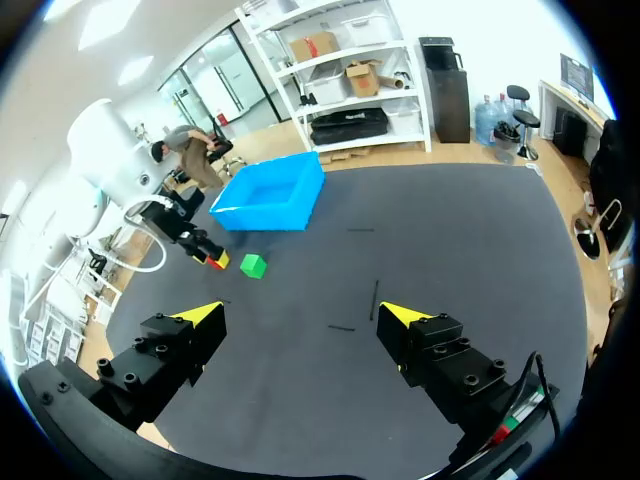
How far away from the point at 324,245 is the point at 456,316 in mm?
234

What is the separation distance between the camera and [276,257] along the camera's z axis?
377 mm

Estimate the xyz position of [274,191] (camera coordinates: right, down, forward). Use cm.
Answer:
(-8.6, -10.5, 52.2)

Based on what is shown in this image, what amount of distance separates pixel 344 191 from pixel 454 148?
1656mm

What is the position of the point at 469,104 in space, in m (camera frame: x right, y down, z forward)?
(1.388, -1.112, 1.168)

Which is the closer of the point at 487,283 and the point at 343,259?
the point at 487,283

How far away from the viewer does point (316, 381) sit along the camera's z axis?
213mm

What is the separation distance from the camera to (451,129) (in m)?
1.352

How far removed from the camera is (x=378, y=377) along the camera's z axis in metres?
0.191

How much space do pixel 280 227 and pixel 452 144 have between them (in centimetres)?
185.3

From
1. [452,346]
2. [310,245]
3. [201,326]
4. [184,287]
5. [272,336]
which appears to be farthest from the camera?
[184,287]

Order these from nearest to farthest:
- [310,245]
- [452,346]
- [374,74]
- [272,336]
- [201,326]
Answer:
[452,346], [201,326], [272,336], [310,245], [374,74]

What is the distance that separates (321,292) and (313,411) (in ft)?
0.557

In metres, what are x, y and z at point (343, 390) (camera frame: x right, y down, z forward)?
(0.041, 0.184, 0.195)

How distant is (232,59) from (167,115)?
1.736m

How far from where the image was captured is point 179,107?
3.125 meters

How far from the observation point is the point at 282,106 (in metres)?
3.199

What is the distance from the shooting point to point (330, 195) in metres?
0.433

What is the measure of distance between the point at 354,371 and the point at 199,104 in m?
4.647

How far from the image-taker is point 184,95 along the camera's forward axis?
3.019m

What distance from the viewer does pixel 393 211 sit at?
342 millimetres

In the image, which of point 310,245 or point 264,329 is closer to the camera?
point 264,329

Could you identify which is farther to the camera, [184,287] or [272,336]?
[184,287]
